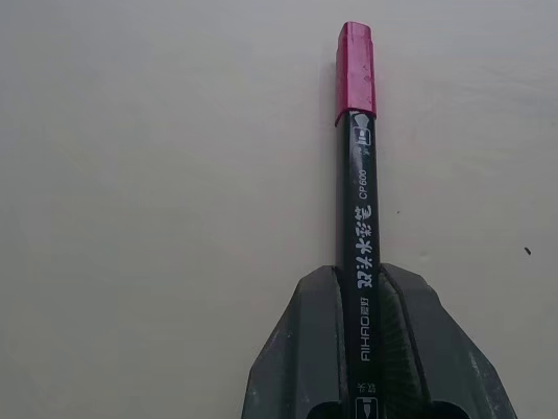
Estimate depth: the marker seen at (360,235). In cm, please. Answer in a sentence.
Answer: The estimated depth of the marker seen at (360,235) from the camera is 10.0 centimeters.
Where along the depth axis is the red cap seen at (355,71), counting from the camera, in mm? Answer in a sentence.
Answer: From the viewpoint of this photo, the red cap seen at (355,71) is 118 millimeters away.
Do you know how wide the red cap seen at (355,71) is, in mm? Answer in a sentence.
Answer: To fit around the red cap seen at (355,71), the fingers should spread 11 millimeters.
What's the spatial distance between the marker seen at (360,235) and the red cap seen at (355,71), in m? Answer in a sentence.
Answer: The vector from the marker seen at (360,235) to the red cap seen at (355,71) has a length of 0.051 meters.
